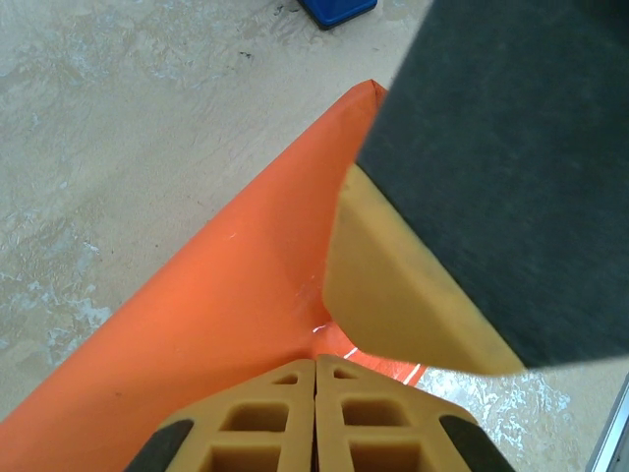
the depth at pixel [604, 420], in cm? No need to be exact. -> About 26 centimetres from the camera.
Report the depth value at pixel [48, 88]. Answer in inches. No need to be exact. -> It's 10 inches away.
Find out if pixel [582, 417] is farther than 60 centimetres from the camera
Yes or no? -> no
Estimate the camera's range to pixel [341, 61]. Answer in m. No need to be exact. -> Pixel [341, 61] sits about 0.31 metres away.
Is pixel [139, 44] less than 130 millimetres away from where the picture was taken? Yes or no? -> no
